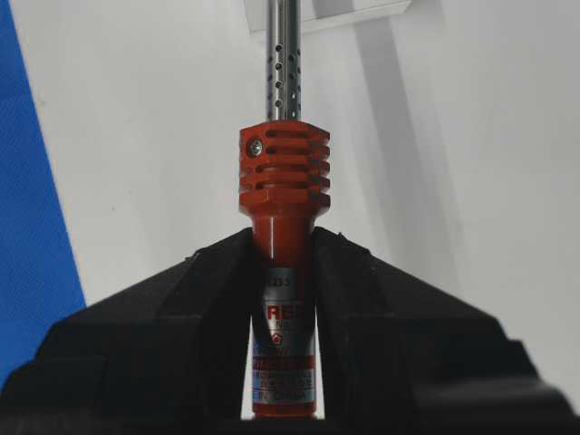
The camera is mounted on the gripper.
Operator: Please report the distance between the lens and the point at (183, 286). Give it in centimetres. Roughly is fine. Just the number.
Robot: 10
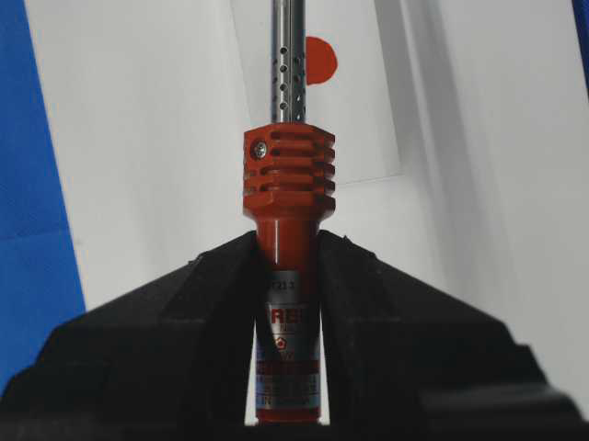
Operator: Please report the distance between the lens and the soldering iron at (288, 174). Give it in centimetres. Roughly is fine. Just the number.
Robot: 15
